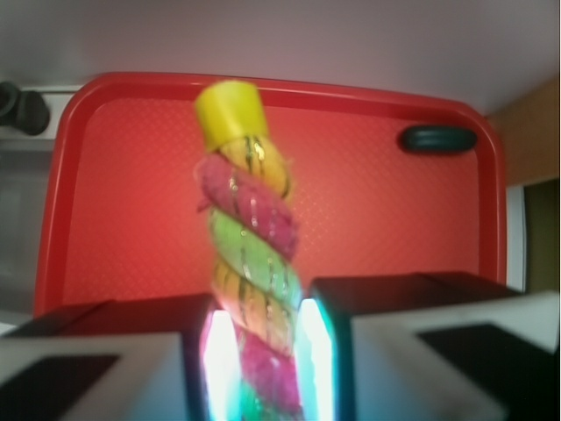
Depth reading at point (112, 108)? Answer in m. 0.268 m
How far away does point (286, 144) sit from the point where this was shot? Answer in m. 0.267 m
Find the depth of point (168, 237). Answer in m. 0.258 m
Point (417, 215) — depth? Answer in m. 0.264 m
